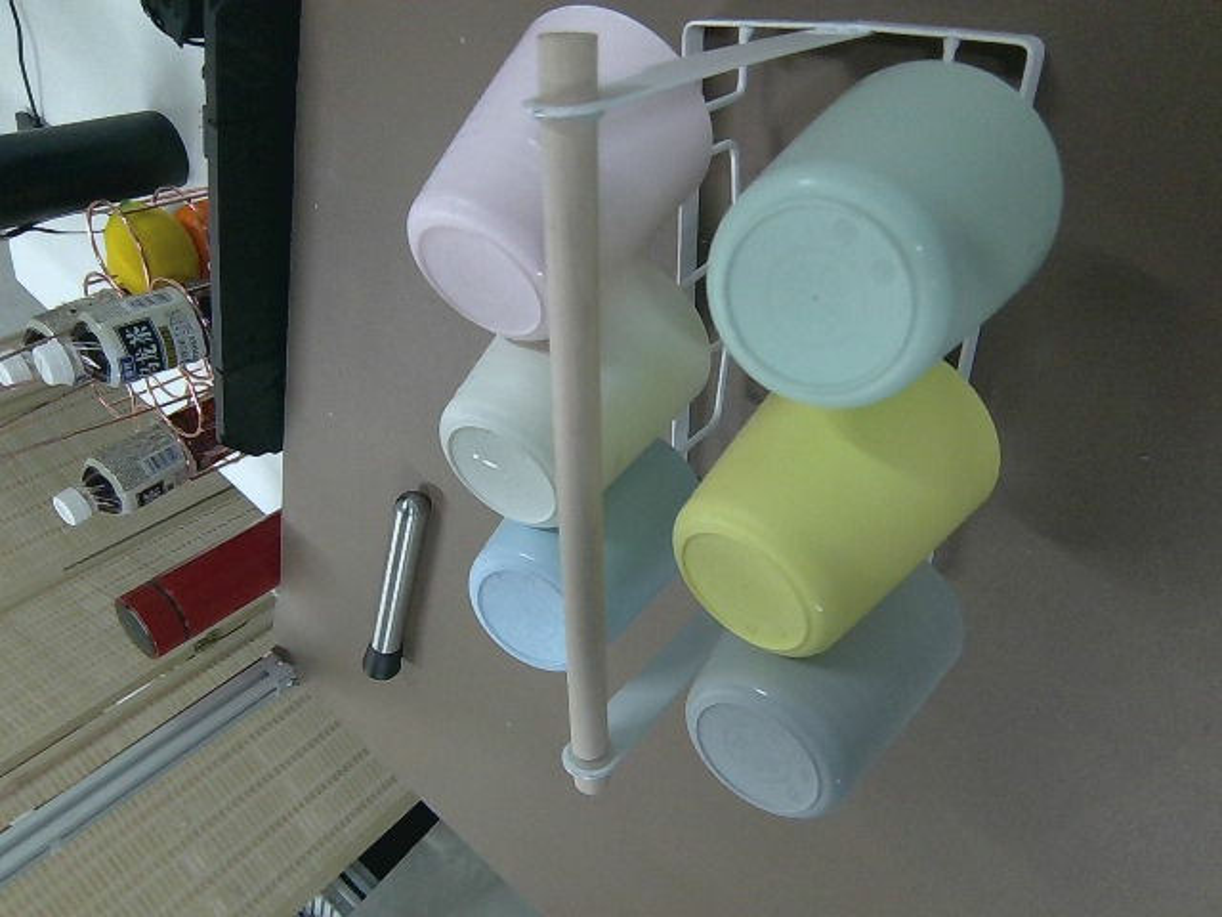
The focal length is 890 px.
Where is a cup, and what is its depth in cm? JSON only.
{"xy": [905, 214], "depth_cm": 18.0}
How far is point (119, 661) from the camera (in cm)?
135.3
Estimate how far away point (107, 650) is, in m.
1.366
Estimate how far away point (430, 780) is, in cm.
82.0
